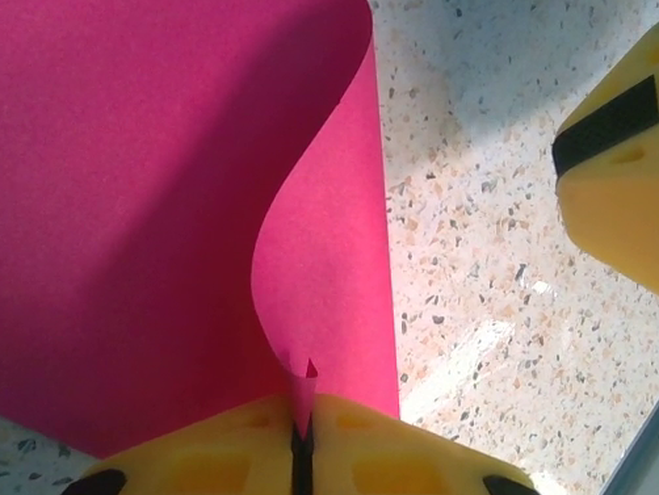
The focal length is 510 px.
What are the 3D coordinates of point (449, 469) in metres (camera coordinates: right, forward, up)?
(0.015, 0.066, -0.028)

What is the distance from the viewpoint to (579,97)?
15.8 cm

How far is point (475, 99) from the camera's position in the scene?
131 millimetres

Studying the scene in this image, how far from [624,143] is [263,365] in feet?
0.250

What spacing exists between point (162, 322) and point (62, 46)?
4.8 cm

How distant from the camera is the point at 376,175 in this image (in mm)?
114

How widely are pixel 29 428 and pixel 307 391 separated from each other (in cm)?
4.5

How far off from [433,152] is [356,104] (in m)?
0.027

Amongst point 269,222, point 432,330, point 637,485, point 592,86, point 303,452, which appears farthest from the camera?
point 637,485

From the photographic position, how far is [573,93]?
155mm

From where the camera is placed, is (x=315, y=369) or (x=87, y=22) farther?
(x=315, y=369)

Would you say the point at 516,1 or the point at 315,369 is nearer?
the point at 315,369

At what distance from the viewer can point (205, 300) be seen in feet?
0.304

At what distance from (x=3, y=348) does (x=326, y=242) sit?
6.0 cm

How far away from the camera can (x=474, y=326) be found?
140 mm

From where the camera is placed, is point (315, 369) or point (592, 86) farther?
point (592, 86)

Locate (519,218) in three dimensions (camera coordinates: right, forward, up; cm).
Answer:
(5.3, 14.7, 0.8)

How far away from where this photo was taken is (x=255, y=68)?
94mm

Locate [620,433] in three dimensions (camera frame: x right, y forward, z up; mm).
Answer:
(105, 193, -67)

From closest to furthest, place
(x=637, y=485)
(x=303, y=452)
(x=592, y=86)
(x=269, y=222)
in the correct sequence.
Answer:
(x=303, y=452), (x=269, y=222), (x=592, y=86), (x=637, y=485)

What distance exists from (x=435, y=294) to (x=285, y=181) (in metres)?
0.053

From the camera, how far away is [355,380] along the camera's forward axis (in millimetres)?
113

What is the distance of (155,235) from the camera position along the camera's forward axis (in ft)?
0.283
